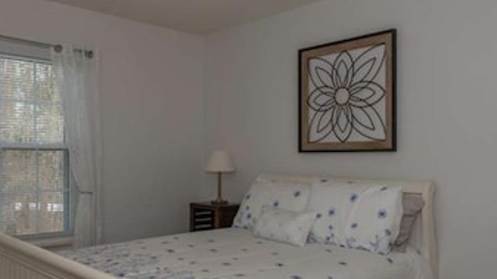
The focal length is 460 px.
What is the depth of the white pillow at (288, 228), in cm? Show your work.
Edge pixels: (256, 218), (311, 230)
Actual size ≈ 36.5 cm
Size in pixels = √((311 - 256)² + (230 - 218)²) = 56 px
Distance = focal length · actual size / size in pixels = 460 · 36.5 / 56 = 299.8 cm
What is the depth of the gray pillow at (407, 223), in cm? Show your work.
Edge pixels: (411, 192), (402, 247)
Actual size ≈ 34.3 cm
Size in pixels = √((411 - 402)² + (247 - 192)²) = 56 px
Distance = focal length · actual size / size in pixels = 460 · 34.3 / 56 = 281.7 cm
